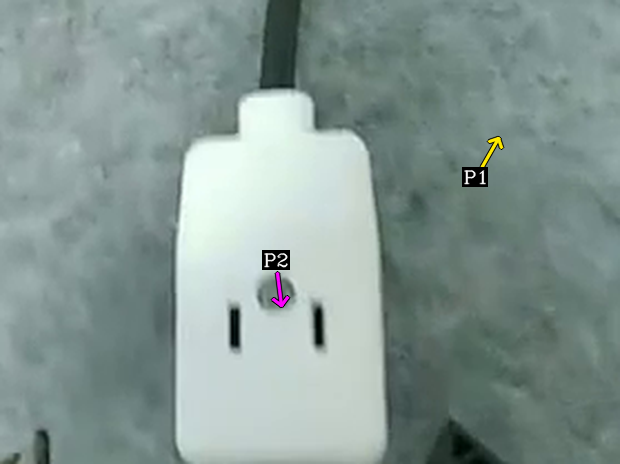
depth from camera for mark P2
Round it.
0.14 m

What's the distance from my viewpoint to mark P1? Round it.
0.17 m

